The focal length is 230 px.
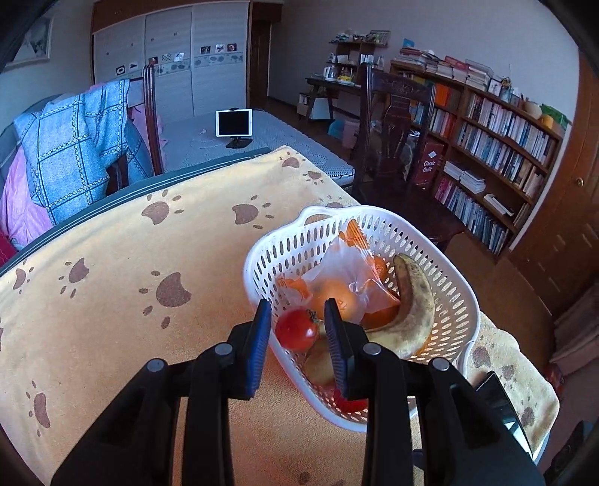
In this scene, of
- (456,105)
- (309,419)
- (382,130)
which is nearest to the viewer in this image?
(309,419)

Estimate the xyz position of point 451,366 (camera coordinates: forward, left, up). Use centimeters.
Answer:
(6.1, -5.5, -4.3)

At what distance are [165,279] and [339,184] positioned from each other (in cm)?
105.0

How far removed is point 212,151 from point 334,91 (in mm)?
2378

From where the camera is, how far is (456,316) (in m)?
0.16

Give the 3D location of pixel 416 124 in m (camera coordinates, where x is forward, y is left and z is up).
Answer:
(1.662, -1.073, 1.108)

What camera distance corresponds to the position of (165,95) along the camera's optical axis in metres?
2.38

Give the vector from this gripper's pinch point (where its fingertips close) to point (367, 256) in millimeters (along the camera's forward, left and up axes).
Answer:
(42, -54, 27)

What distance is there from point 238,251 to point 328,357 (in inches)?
6.37

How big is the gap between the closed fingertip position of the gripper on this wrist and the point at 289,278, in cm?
6.0

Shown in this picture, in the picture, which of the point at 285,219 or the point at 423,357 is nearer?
the point at 423,357

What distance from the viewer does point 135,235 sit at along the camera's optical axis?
0.25m

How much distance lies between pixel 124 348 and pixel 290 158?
0.38 metres

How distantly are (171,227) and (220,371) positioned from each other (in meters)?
0.26

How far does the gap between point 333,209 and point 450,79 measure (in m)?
1.89

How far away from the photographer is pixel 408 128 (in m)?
0.87

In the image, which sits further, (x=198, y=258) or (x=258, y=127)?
(x=258, y=127)

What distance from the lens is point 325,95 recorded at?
267.2cm

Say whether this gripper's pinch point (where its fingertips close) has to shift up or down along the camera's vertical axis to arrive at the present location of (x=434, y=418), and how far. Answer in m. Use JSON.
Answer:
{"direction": "down", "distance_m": 0.017}

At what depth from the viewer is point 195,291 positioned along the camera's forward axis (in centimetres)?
21.4

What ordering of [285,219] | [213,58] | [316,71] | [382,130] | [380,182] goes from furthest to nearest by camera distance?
[316,71]
[213,58]
[380,182]
[382,130]
[285,219]

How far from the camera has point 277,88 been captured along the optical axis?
3.98m

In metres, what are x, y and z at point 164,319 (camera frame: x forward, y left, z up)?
(0.188, 0.128, -0.070)

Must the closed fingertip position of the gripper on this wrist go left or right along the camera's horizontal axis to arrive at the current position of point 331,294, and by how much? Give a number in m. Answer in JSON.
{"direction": "right", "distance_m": 0.025}

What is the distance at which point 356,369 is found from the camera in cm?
7.2

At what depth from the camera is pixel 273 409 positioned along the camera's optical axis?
14.8 cm

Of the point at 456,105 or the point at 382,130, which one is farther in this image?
the point at 456,105
